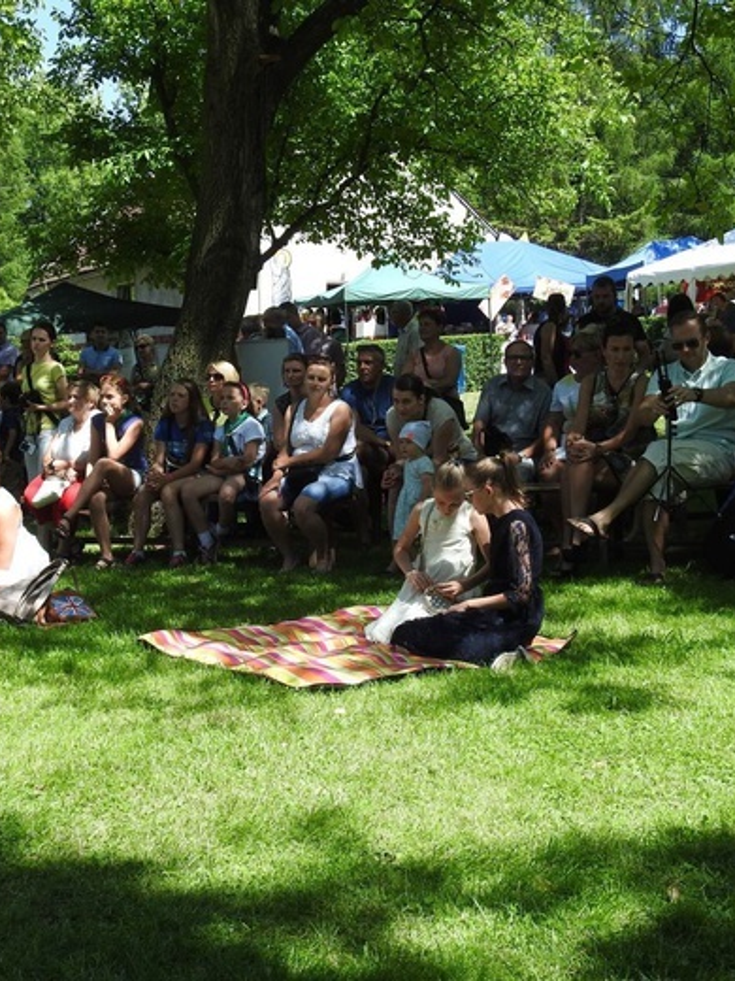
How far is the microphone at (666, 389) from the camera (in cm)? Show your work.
Edge pixels: (662, 361), (671, 422)
Actual span parallel to the image plane ≈ 36.5 cm
Apparent span = √((671 - 662)² + (422 - 361)²) = 62 px
Focal length ≈ 1460 px
Distance = focal length × actual span / apparent span = 1460 × 36.5 / 62 = 859.5 cm
